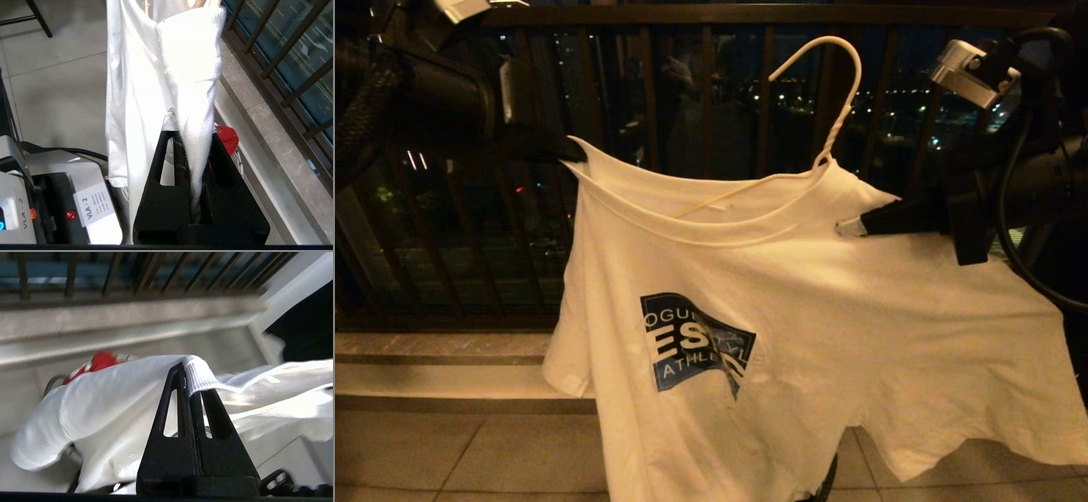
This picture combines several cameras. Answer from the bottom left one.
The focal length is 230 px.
The camera is separated from the point at x=1, y=405 by 0.86m.
The front-to-back separation from the point at x=28, y=325 back to the point at x=164, y=308 is 0.28m.
Of the point at x=34, y=325 and the point at x=239, y=368, nearest the camera position is the point at x=34, y=325.
In this image, the depth of the point at x=0, y=460 is roughly 0.79m.
